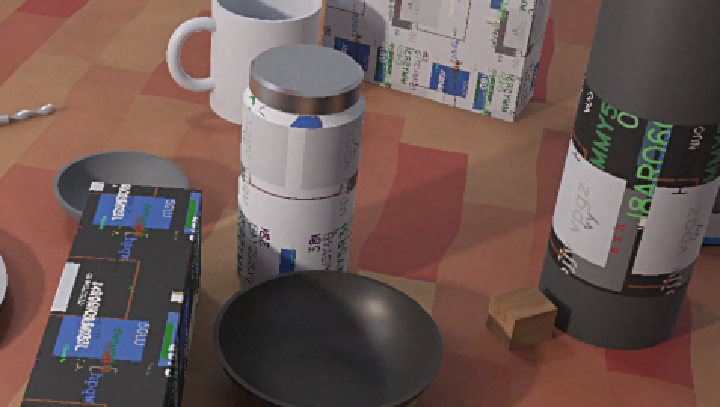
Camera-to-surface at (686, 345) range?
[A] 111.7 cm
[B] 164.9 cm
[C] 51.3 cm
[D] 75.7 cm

[D] 75.7 cm

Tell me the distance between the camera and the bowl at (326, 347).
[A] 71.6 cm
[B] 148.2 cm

[A] 71.6 cm

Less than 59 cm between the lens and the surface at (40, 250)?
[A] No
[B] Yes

[A] No

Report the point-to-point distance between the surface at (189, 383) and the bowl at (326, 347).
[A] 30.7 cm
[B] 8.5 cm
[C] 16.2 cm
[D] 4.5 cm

[B] 8.5 cm

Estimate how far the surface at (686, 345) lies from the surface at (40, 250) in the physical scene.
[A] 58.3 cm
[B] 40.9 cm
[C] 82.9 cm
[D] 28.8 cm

[B] 40.9 cm

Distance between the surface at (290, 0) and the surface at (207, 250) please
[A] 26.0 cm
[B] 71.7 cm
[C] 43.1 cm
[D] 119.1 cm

[A] 26.0 cm

